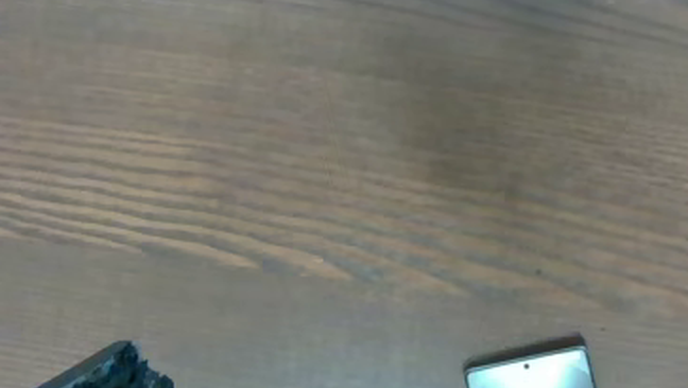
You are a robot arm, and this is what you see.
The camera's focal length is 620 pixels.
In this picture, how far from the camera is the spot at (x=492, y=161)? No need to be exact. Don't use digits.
forty-one centimetres
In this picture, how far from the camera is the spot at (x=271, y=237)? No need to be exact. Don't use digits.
forty-two centimetres
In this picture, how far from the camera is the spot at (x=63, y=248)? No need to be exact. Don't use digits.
forty-three centimetres
